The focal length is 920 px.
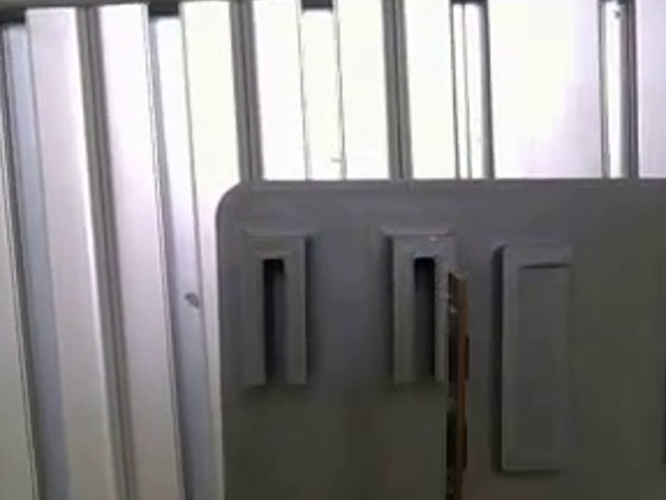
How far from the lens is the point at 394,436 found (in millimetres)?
237

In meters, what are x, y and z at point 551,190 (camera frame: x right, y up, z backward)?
(0.057, 0.015, -0.236)

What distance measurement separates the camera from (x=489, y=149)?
0.244 metres

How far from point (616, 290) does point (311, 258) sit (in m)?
0.080

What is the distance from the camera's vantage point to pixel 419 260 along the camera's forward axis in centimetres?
22.6

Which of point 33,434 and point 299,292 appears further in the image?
point 33,434

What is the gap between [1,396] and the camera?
0.247m

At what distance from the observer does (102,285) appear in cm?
24.7

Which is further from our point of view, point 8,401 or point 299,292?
point 8,401

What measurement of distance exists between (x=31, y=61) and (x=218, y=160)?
54 mm

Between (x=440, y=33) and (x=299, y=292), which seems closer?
(x=299, y=292)

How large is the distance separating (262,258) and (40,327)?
70mm

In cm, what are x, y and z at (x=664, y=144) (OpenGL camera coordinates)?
(8.9, 2.8, -24.3)

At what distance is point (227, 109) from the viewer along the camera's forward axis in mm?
246

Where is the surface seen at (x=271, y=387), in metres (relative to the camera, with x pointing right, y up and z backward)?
(-0.016, -0.036, -0.236)

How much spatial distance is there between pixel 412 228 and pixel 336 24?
0.057 m

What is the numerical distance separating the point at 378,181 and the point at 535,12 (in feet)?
0.200

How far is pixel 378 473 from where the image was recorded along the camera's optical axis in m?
0.238

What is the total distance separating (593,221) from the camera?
237 millimetres

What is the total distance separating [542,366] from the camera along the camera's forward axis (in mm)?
231

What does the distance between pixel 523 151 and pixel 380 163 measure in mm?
38
